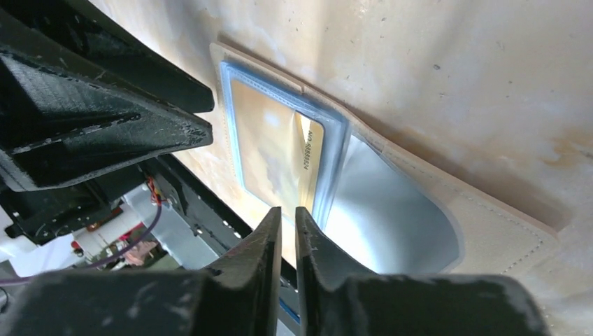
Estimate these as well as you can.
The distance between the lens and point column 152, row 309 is 3cm.
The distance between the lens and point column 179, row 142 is 15cm.
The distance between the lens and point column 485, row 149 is 9cm.
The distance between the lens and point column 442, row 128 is 10cm.
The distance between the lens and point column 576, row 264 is 9cm.
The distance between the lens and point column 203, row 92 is 17cm.
